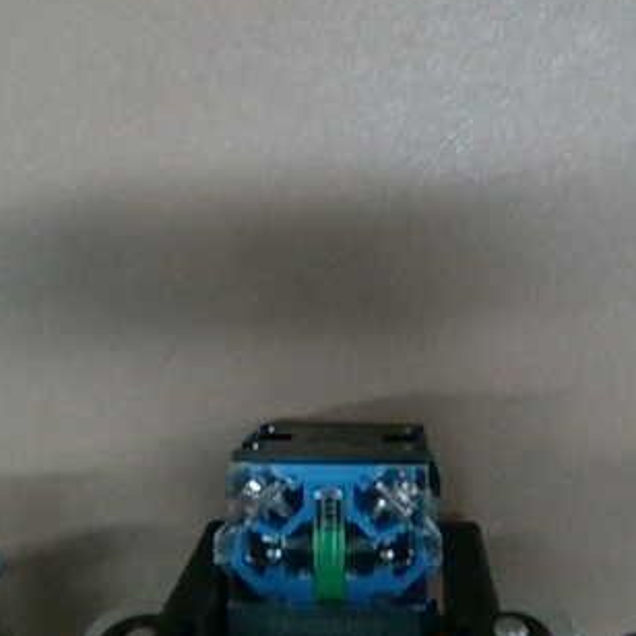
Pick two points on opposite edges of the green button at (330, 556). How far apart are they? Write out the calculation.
Actual span ~ 1.8 cm
Endpoints: (330, 490), (330, 601)
Span in pixels = 601 - 490 = 111 px
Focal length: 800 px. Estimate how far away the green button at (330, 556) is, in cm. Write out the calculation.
Distance = focal length * actual span / span in pixels = 800 * 1.8 / 111 = 13.0 cm
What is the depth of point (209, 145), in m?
0.154
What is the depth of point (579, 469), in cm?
16.2
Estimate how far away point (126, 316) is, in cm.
15.8
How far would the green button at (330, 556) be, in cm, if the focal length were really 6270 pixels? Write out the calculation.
Distance = focal length * actual span / span in pixels = 6270 * 1.8 / 111 = 101.7 cm
